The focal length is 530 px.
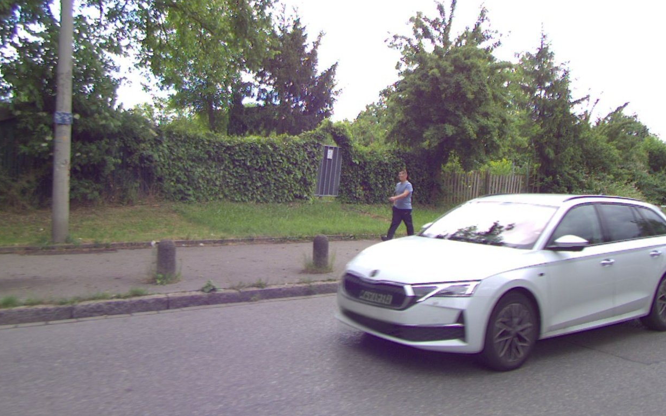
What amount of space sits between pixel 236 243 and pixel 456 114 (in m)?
12.5

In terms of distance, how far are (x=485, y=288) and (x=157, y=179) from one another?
11.2 meters

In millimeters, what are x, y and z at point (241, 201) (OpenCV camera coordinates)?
(-2741, -181, 15674)

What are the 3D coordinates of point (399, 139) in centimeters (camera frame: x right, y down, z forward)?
(280, -278, 2248)

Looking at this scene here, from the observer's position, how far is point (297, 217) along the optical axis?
13831 millimetres

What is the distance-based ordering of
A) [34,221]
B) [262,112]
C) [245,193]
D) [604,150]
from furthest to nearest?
[262,112], [604,150], [245,193], [34,221]

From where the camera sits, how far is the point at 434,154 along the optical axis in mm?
21594

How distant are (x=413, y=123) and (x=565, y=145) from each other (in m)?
9.64

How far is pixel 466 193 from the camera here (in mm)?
24102

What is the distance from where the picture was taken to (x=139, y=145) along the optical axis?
43.8ft

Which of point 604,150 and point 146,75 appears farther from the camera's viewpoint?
point 604,150

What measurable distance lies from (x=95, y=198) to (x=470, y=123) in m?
13.3

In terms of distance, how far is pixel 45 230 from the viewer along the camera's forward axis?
1050cm

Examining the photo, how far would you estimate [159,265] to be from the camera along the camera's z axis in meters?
7.03

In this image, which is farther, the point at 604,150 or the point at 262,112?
the point at 262,112

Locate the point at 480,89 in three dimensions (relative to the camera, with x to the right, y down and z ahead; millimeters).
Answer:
(5430, -4255, 19936)

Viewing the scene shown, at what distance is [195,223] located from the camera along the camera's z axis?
12448 mm

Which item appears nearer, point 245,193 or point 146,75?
point 245,193

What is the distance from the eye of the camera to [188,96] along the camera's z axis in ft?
114

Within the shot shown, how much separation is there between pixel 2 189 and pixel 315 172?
9767 millimetres

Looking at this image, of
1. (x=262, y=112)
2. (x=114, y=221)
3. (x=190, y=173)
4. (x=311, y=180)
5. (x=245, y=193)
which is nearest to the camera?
(x=114, y=221)

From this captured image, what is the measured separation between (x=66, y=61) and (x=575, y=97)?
89.6 ft

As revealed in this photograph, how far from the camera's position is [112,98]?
1235 cm
